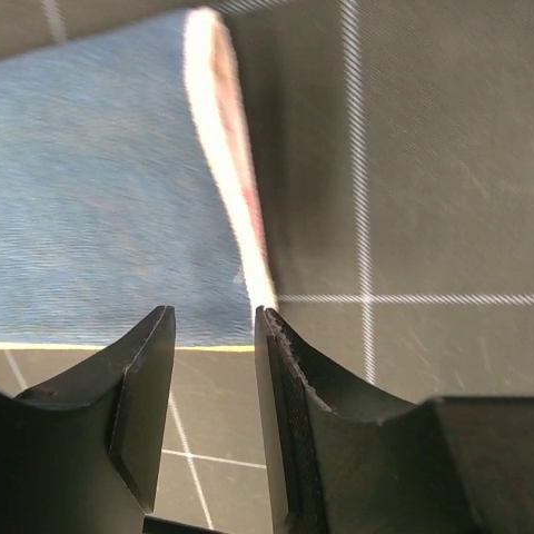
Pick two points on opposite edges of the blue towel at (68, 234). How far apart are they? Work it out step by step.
True size ≈ 13.1 cm
Endpoints: (68, 43), (68, 343)
Apparent size = 343 − 43 = 300 px
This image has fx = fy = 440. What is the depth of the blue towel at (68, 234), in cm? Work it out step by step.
Depth = focal length × true size ÷ apparent size = 440 × 13.1 ÷ 300 = 19.2 cm
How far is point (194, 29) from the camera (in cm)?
12.7
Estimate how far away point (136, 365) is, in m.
0.09
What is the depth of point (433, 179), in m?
0.14
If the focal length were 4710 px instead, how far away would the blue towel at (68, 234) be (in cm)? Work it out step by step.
Depth = focal length × true size ÷ apparent size = 4710 × 13.1 ÷ 300 = 205.7 cm
